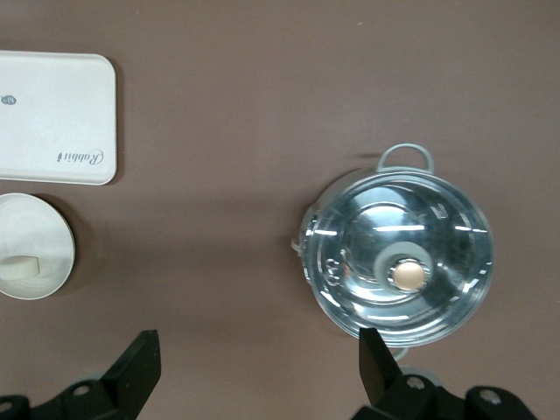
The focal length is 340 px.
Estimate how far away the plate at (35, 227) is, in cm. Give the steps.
True size ≈ 19.2 cm
Edges: (37, 197), (37, 298)
Size in the image = 298 - 197 = 101 px
Distance from the camera = focal length * true size / size in the image = 340 * 19.2 / 101 = 64.6 cm
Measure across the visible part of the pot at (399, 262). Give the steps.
True size ≈ 24.2 cm
Edges: (327, 315), (464, 194)
Size in the image = sqrt((464 - 327)^2 + (315 - 194)^2) = 183 px
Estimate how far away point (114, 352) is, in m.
0.648
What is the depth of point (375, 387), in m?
0.122
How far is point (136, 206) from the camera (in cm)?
60.2
